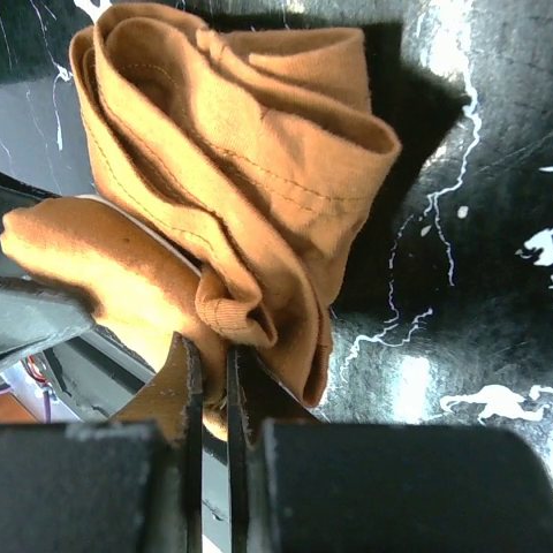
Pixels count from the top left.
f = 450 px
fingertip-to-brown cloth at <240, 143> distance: 76 millimeters
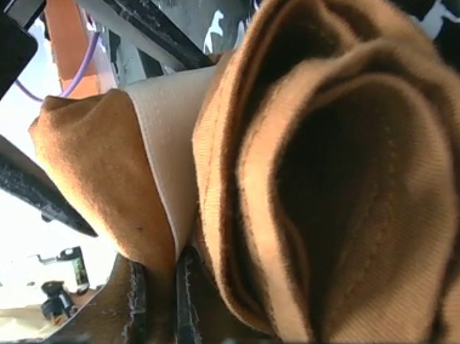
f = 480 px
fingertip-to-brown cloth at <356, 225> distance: 82 millimeters
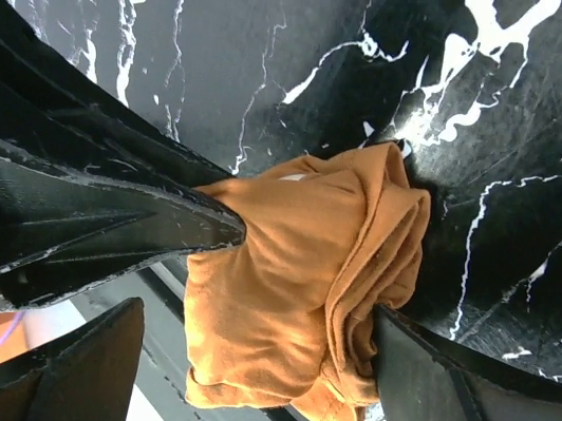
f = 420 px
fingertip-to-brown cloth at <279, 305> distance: 11 millimeters
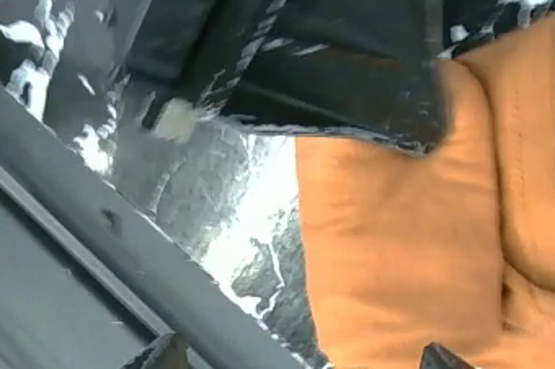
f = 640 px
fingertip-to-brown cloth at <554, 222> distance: 88 millimeters
